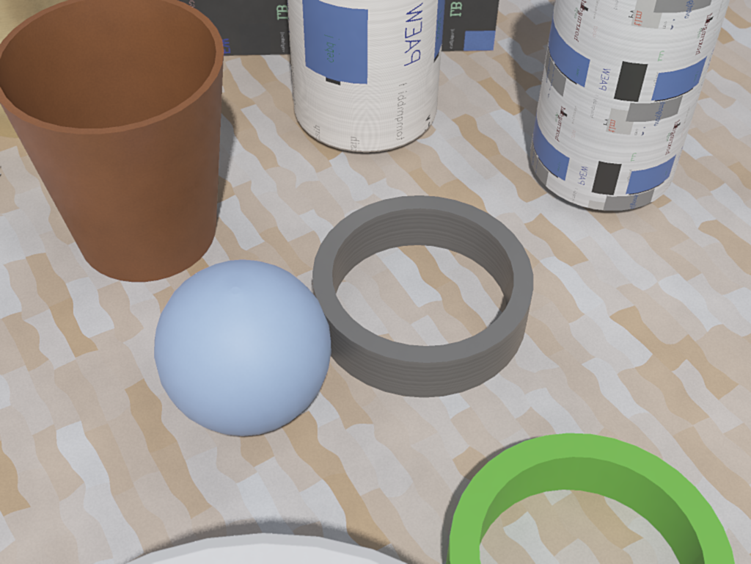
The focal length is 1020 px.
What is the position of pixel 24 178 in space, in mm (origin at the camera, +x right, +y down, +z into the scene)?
(-170, -50, 497)

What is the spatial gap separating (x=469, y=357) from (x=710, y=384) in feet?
0.342

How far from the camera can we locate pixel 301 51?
47.8 centimetres

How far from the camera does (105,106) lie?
1.504ft

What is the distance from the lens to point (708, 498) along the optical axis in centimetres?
38.7

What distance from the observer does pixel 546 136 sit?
473mm

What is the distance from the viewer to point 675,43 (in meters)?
0.408

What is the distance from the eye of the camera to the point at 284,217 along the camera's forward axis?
18.96 inches

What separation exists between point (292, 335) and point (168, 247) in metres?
0.101

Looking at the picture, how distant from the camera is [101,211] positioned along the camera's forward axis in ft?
1.348

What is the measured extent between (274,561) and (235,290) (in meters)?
0.115

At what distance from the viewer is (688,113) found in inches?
17.65

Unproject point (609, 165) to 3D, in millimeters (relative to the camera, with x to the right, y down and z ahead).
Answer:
(105, -52, 457)

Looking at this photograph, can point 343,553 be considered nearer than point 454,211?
Yes

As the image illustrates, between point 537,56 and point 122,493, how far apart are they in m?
0.327

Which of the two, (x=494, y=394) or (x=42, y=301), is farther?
(x=42, y=301)

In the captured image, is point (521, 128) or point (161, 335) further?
point (521, 128)
